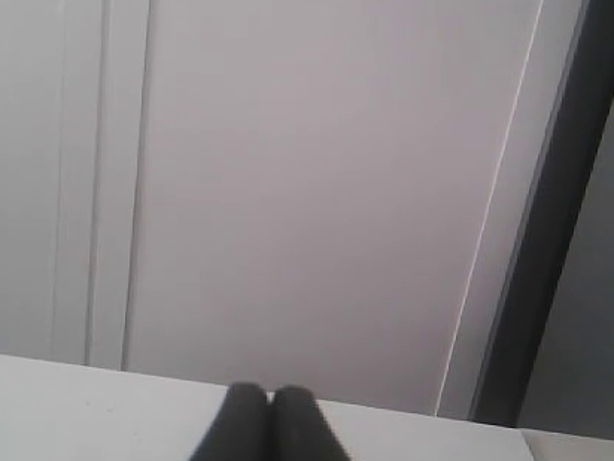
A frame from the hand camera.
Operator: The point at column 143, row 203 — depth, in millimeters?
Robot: About 1147 millimeters from the camera.
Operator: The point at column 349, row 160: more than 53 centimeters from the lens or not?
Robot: Yep.
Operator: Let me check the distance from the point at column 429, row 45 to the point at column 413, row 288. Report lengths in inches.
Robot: Close to 14.8 inches.
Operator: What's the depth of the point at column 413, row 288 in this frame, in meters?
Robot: 1.186 meters or so.
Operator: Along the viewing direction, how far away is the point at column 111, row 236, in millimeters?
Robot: 1163 millimeters.
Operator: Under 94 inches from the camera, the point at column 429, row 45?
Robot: Yep.
